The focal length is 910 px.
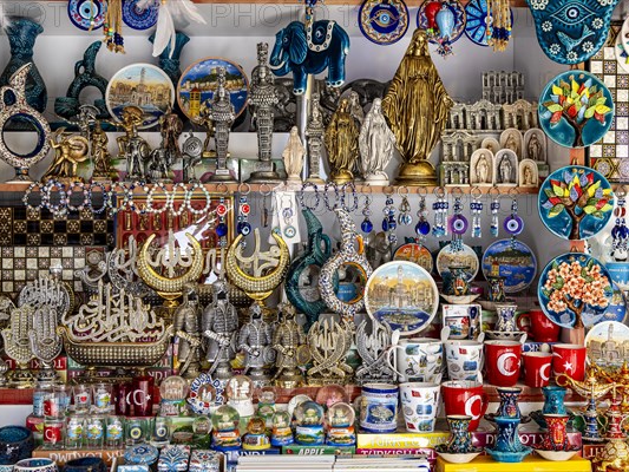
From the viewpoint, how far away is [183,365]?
289 cm

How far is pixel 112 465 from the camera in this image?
255 cm

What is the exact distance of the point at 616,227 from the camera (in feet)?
9.39

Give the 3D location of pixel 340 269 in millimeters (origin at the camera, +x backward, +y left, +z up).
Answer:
(-2978, -85, -110)

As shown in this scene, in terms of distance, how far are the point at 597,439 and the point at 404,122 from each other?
1150 millimetres

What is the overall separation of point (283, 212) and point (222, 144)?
293mm

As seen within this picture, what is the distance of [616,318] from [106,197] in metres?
1.69

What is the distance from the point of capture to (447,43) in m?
2.83

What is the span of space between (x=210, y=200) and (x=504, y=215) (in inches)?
42.7

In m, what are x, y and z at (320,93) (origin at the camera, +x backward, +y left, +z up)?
(-3.10, -0.02, 0.49)

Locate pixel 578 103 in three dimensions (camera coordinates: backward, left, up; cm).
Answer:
(-286, -83, 42)

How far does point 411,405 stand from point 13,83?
1.60 m

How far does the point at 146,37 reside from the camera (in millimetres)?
3268

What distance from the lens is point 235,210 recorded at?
3.13m

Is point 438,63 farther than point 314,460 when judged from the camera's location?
Yes

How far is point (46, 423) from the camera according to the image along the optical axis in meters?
2.68

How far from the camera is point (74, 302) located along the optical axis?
2.99m

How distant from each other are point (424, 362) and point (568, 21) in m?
1.15

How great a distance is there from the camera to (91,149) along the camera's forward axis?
9.70 ft
